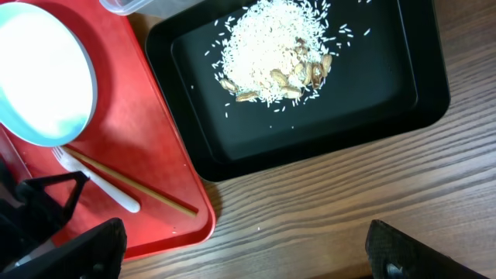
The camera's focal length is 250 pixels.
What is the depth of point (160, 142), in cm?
34.1
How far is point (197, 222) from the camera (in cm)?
36.6
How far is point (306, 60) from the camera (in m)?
0.272
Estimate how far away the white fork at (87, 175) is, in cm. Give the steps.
Physical span ≈ 16.1 cm
Edge pixels: (52, 150), (138, 211)
Span in pixels = sqrt((138 - 52)^2 + (211 - 150)^2) = 105 px
Depth = focal length * physical span / span in pixels = 250 * 16.1 / 105 = 38.3 cm
